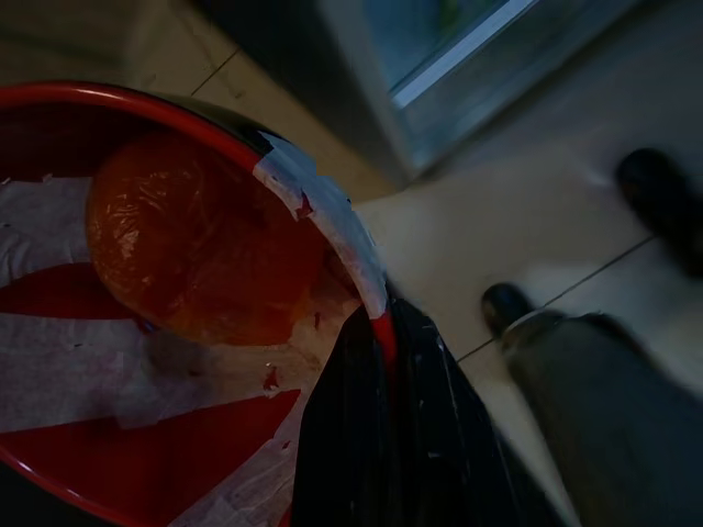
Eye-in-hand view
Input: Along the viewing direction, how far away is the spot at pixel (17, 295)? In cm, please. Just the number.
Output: 12.8
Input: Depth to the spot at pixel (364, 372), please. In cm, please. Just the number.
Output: 7.6
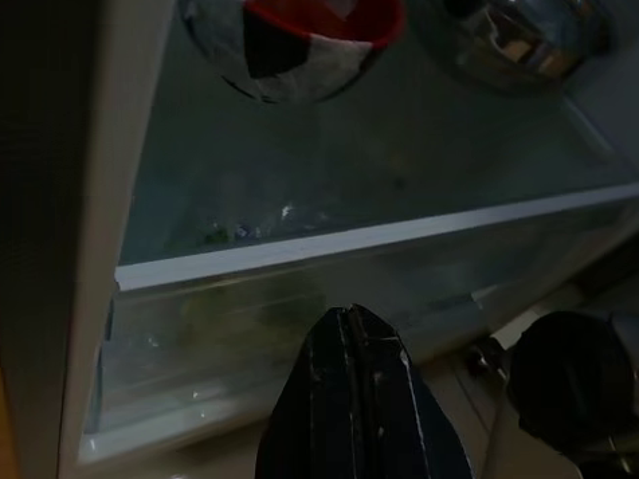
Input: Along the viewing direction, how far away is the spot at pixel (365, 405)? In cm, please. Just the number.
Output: 7.7
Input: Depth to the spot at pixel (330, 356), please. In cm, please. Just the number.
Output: 8.6
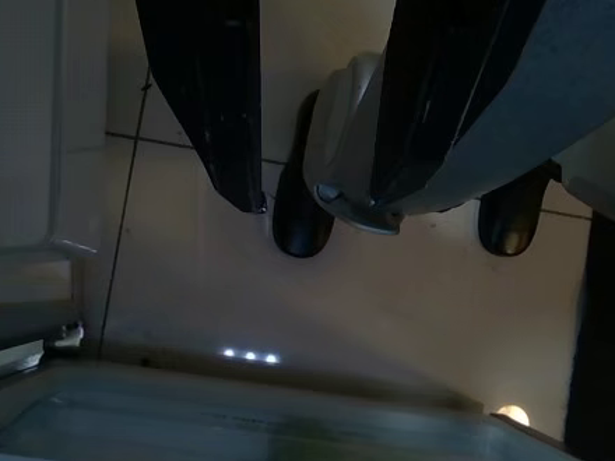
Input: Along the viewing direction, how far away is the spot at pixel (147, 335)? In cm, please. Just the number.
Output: 64.7
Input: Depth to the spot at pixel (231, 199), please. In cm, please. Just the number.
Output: 10.4
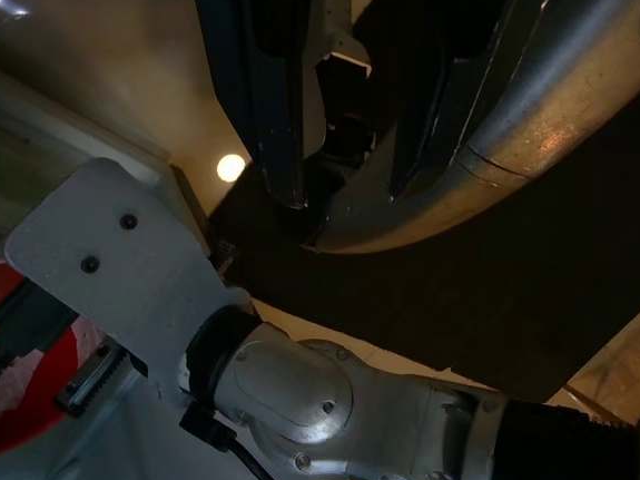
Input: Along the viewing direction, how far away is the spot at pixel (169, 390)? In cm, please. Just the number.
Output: 18.1
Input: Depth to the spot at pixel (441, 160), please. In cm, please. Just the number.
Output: 9.0
